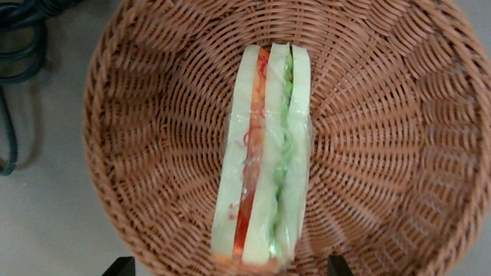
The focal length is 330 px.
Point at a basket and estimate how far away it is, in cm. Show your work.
Location: (413, 89)
Opposite edges: (94, 183), (490, 65)
Size in the image = √((490 − 94)² + (183 − 65)²) = 413 px
Real size ≈ 29.2 cm
Distance from the camera = focal length × real size / size in the image = 330 × 29.2 / 413 = 23.3 cm
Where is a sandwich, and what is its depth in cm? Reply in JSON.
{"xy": [262, 158], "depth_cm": 19.2}
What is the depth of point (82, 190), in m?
0.33
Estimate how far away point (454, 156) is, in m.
0.24
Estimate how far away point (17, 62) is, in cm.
29.6
